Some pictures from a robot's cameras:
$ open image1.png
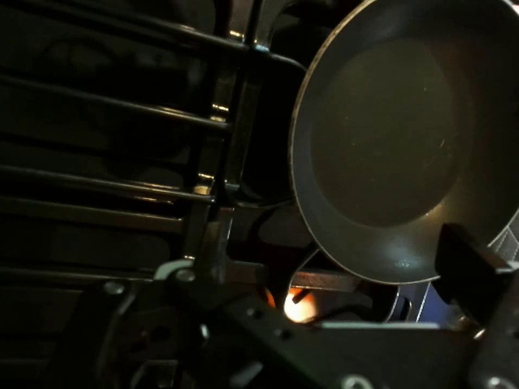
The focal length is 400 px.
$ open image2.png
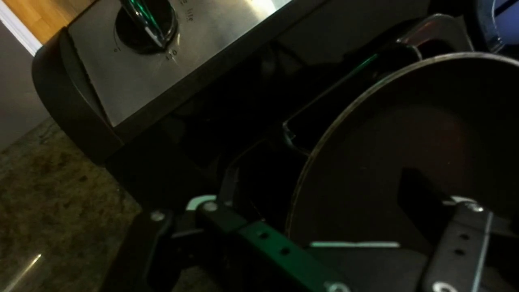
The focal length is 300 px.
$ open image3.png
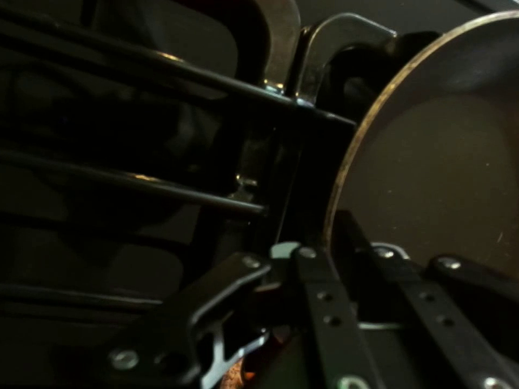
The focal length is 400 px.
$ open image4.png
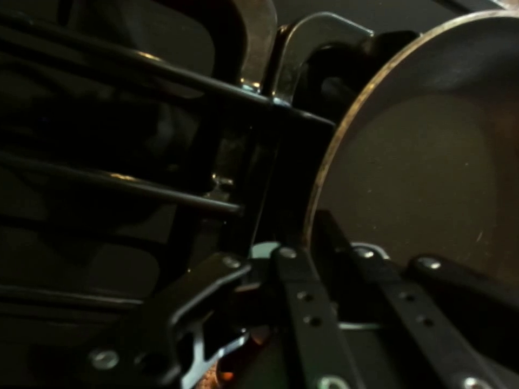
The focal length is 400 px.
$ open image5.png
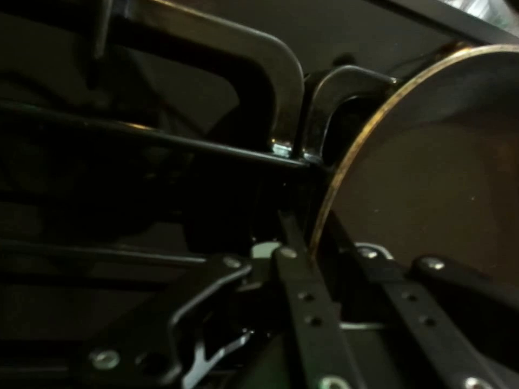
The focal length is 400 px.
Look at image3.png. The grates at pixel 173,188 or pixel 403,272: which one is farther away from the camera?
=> The grates at pixel 173,188.
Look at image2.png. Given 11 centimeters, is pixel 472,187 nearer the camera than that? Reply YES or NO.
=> NO.
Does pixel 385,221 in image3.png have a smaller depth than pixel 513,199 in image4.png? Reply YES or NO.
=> YES.
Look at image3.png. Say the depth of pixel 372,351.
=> ~8.9 centimeters.
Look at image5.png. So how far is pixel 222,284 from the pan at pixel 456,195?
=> ~13.1 centimeters.
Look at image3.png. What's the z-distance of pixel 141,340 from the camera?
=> ~8.8 centimeters.
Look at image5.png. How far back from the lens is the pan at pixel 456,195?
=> ~19.0 centimeters.
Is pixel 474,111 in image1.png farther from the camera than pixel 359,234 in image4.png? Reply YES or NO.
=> YES.
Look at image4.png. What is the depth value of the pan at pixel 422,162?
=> ~17.4 centimeters.
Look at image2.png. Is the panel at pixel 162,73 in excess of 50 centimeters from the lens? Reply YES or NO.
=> NO.
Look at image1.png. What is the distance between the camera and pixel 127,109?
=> ~24.3 centimeters.
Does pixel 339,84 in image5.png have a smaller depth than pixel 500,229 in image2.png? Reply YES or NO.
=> NO.
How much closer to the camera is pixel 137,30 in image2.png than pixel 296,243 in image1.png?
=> 13.8 centimeters.
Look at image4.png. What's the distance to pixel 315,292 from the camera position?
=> ~10.1 centimeters.
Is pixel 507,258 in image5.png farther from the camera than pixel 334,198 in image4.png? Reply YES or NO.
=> YES.
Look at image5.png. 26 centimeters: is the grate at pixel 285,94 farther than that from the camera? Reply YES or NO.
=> NO.
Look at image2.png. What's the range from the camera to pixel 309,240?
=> ~19.3 centimeters.
